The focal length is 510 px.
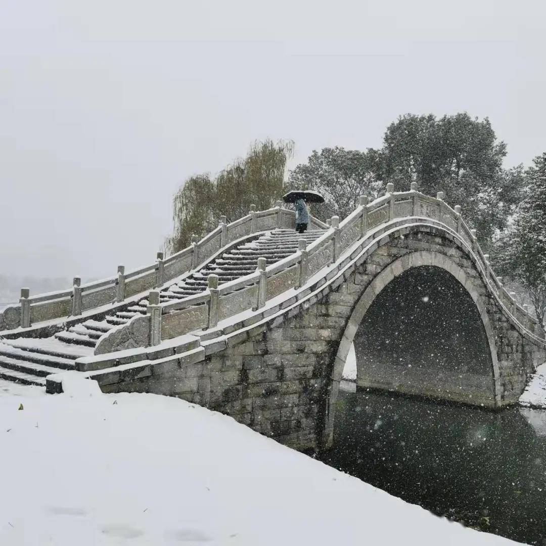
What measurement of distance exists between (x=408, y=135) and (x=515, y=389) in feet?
49.1

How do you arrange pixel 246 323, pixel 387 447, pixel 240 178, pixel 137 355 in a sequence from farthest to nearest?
pixel 240 178 → pixel 387 447 → pixel 246 323 → pixel 137 355

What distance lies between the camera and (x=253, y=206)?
15.5 meters

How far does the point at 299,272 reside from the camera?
9.70 m

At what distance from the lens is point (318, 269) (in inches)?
404

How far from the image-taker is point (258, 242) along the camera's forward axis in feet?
46.0

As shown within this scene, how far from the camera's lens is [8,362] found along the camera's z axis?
8.30m

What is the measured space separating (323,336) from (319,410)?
147cm

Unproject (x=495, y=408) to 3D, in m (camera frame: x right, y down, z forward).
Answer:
(7.15, 4.36, 16.30)

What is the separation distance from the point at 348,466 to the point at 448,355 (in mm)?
8570

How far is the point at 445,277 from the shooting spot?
1466 cm

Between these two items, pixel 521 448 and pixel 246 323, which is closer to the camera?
pixel 246 323

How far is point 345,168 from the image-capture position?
27.6 meters

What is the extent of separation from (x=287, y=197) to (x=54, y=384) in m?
9.19

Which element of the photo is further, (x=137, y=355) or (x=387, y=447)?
(x=387, y=447)

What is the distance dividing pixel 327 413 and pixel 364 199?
4789 millimetres

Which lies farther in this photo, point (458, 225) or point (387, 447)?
point (458, 225)

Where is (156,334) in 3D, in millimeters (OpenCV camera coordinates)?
(-1703, 902, 7449)

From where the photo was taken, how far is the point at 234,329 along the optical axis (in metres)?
8.39

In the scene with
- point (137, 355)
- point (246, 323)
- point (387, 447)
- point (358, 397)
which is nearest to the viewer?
point (137, 355)

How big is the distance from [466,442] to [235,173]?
18.0 m

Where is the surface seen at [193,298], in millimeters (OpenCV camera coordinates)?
(-1242, 401, 7965)

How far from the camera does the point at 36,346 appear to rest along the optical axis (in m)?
8.90
